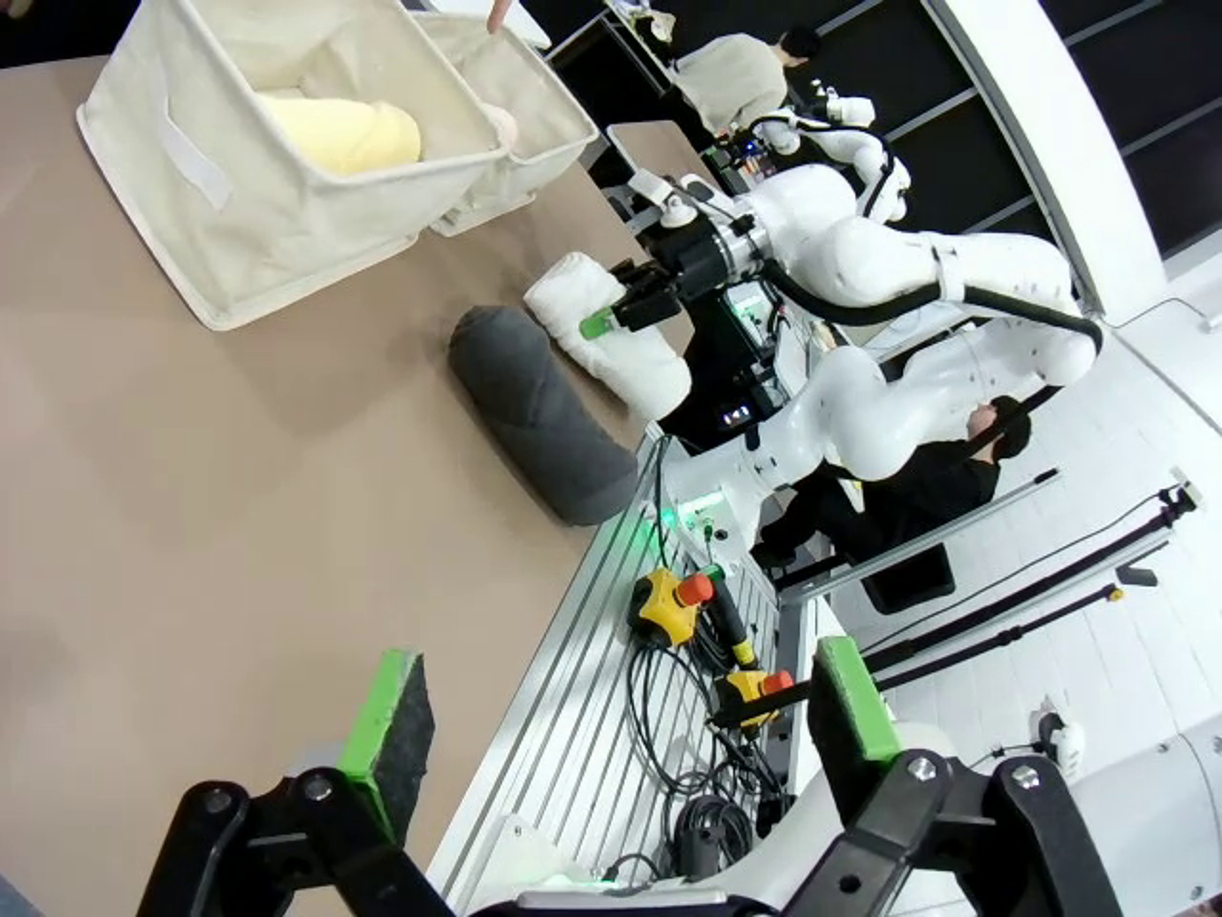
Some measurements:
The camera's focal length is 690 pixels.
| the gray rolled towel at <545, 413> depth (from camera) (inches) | 21.9 |
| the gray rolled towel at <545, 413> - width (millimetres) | 78 |
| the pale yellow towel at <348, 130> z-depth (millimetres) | 468 |
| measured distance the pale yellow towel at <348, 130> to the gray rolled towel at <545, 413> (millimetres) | 279 |
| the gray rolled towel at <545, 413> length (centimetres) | 21.0 |
